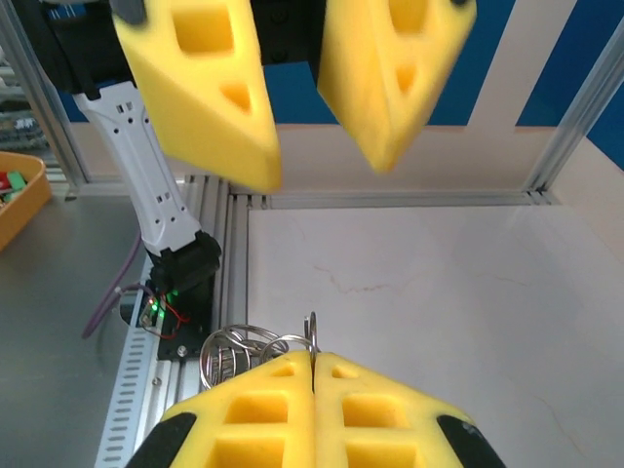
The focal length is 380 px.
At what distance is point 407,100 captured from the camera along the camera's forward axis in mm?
76

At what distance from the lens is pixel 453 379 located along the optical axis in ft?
1.768

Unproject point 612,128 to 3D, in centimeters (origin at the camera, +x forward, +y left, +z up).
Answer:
(73.2, -58.4, 20.4)

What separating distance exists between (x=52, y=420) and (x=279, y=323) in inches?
12.17

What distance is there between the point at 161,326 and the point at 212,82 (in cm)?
54.9

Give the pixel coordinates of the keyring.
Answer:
(312, 330)

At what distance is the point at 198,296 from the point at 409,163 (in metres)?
0.542

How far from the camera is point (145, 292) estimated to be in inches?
23.71

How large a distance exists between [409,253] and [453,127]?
11.47 inches

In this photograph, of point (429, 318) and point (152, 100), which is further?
point (429, 318)

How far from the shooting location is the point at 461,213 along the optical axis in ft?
2.598

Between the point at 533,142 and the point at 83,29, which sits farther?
the point at 533,142

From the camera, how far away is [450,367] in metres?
0.552

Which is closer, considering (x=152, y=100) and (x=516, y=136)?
(x=152, y=100)

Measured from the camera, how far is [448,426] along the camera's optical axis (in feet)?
0.200

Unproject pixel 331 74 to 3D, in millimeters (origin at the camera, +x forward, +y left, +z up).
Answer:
(113, -6, 47)

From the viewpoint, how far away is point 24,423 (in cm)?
46.1

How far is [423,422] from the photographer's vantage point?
0.062m
